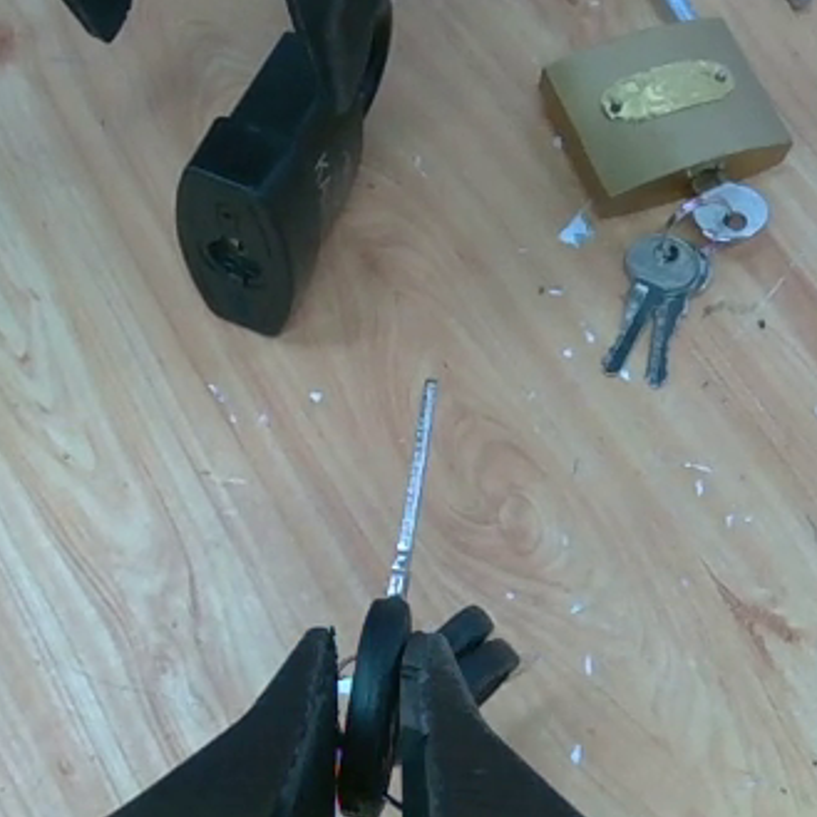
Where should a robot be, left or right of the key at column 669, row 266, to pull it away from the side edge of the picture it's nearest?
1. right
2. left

2

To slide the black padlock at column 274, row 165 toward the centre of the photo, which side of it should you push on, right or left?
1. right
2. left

2

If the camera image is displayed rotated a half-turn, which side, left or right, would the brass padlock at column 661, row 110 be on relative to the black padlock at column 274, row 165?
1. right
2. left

2

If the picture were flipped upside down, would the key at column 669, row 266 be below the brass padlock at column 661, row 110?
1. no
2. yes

1

